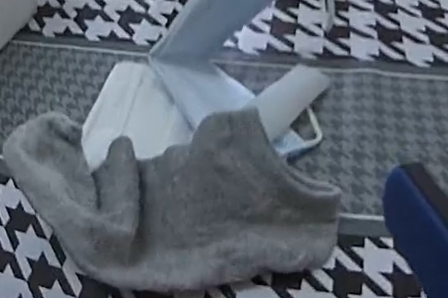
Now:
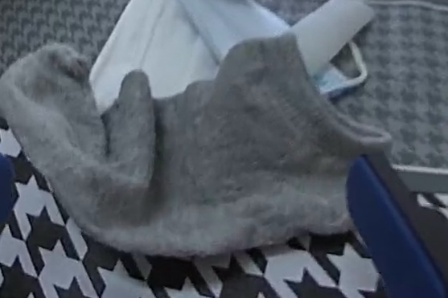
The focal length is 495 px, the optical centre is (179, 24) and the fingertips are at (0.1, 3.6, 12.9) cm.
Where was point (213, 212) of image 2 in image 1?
[189, 255]
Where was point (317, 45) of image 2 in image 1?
[277, 113]
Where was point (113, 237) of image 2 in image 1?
[107, 275]
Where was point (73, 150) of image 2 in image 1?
[73, 204]
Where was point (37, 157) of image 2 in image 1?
[43, 210]
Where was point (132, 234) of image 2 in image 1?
[122, 273]
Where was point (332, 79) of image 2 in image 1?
[291, 142]
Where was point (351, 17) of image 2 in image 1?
[308, 87]
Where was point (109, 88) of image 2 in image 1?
[97, 150]
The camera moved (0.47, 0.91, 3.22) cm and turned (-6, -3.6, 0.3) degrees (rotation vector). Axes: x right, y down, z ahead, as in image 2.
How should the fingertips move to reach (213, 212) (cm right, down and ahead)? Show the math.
Same point in image 1: (189, 255)
Lens distortion: too large to triangulate
Depth by eye ≈ 15.2 cm
Right of the camera ≈ 1.1 cm
Down from the camera ≈ 6.1 cm
From the fingertips = (right, down, depth) − fingertips = (1.1, 6.1, 15.2) − (0.1, 3.6, 12.9) = (1.0, 2.5, 2.3) cm
Between the fingers? no
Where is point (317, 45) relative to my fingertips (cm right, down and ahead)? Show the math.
Same point in image 1: (277, 113)
Lens distortion: small
Corrected for the turn = (277, 113) rotated by (6, 3.6, -0.3) degrees = (309, 61)
Disparity in y = 61 − 45 = 16 px
Pixels from centre = 61 − 24 = 37 px
Depth = (focal length × move down − pixels from centre × move ahead) / disparity = (495 × 0.91 − 37 × 3.22) / 16 = (450.45 − 119.14) / 16 = 331.31 / 16 = 20.7 cm
Right of the camera = (x − centre x) × depth / focal length = (317 − 179) × 20.7 / 495 = 5.8 cm
Down from the camera = (y − centre y) × depth / focal length = (45 − 24) × 20.7 / 495 = 0.9 cm
From the fingertips = (right, down, depth) − fingertips = (5.8, 0.9, 20.7) − (0.1, 3.6, 12.9) = (5.7, -2.7, 7.8) cm
Between the fingers? no
